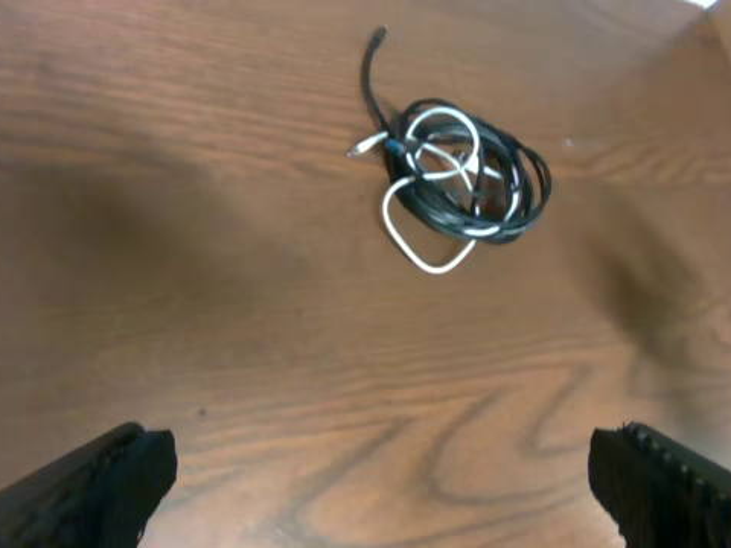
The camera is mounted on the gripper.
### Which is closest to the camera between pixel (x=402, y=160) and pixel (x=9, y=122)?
pixel (x=9, y=122)

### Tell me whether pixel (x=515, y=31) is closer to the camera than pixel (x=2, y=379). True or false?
false

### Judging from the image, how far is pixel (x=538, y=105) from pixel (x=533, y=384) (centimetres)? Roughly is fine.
30 centimeters

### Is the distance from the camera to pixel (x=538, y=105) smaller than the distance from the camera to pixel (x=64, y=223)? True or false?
false

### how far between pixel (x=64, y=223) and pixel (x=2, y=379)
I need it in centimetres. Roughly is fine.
9 centimeters

